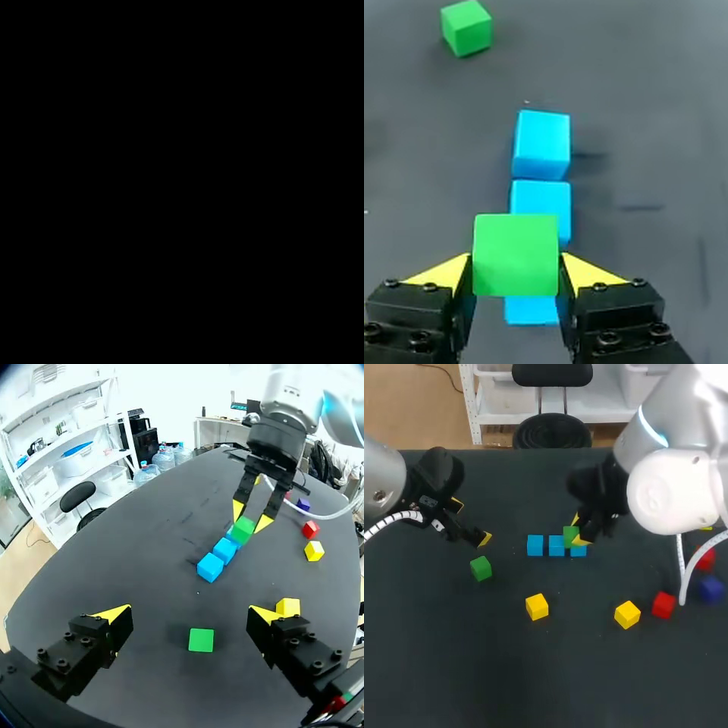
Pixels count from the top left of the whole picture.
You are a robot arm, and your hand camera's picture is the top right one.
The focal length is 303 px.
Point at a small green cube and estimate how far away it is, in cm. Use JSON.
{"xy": [514, 253], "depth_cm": 9.7}
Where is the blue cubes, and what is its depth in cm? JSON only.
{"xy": [540, 143], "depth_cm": 16.3}
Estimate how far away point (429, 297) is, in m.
0.07
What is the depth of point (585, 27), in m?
0.25
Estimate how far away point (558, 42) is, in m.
0.24
